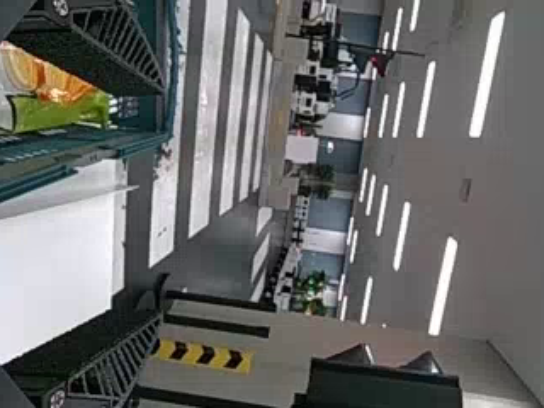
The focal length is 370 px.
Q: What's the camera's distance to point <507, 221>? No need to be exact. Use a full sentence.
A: Relative to the camera, point <507, 221> sits at a depth of 2.95 meters.
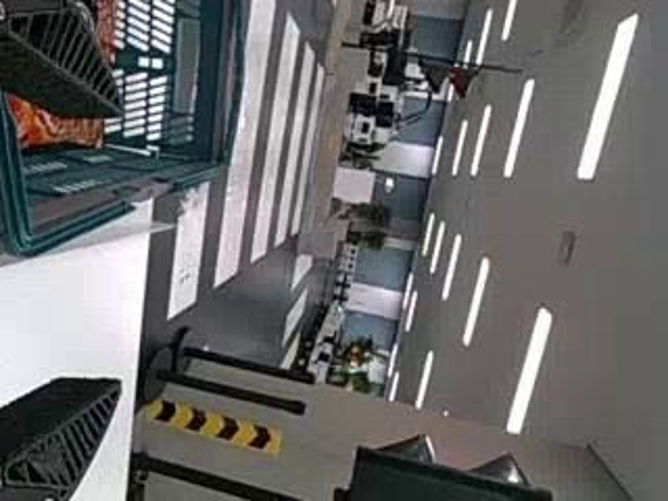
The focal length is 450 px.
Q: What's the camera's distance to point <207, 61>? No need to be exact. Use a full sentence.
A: Relative to the camera, point <207, 61> sits at a depth of 0.43 meters.
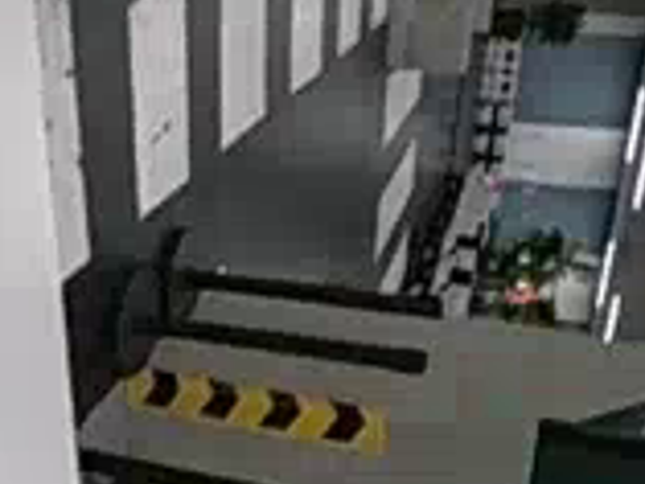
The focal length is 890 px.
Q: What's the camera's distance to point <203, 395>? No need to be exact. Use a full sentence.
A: Relative to the camera, point <203, 395> sits at a depth of 2.61 meters.
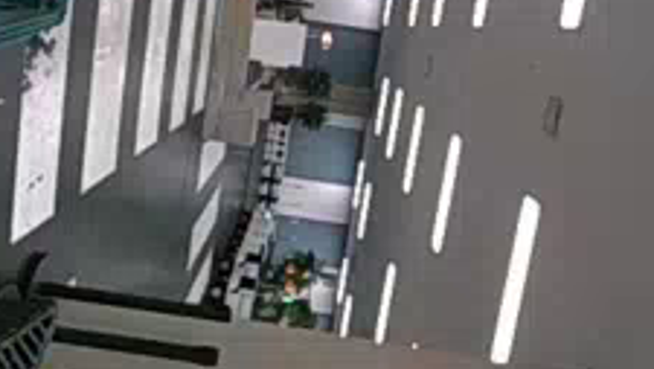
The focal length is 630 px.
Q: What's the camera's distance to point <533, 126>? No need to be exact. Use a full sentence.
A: Relative to the camera, point <533, 126> sits at a depth of 4.57 meters.
